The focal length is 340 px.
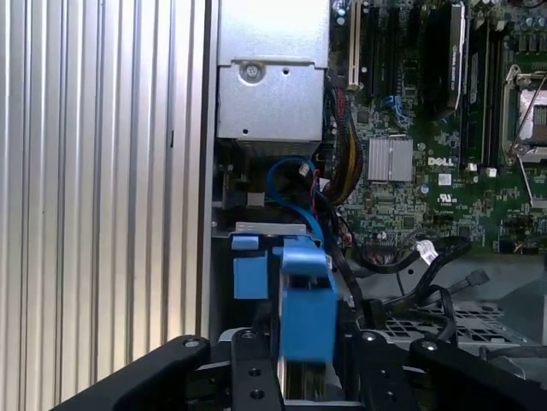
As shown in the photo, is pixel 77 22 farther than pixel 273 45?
Yes

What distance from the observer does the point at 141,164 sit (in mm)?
369

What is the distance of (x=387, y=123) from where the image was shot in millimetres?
341

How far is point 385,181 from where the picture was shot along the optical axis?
1.118ft

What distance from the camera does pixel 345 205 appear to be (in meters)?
0.345

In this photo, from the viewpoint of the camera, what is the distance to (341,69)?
0.337 m

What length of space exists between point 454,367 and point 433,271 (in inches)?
4.33

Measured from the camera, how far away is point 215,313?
24.3 centimetres

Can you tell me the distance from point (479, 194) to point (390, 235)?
3.98 inches

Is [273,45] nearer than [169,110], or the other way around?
[273,45]

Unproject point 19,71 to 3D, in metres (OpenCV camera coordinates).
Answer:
(-0.279, -0.151, 0.365)

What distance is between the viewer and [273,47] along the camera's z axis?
19.9cm

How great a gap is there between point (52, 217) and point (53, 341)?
13.9 centimetres

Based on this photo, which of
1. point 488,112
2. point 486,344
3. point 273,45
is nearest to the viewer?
point 273,45

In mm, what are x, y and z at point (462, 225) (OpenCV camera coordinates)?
(194, 16, 345)

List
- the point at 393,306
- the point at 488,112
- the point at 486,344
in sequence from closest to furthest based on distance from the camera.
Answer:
1. the point at 393,306
2. the point at 486,344
3. the point at 488,112

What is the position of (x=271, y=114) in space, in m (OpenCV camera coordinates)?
(-0.002, -0.057, 0.201)

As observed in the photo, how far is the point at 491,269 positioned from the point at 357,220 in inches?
6.04

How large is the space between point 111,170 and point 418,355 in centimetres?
35.7

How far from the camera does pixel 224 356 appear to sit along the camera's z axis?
0.112 meters

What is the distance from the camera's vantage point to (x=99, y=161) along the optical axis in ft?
1.207

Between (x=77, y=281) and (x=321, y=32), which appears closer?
(x=321, y=32)

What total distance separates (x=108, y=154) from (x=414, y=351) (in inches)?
14.20
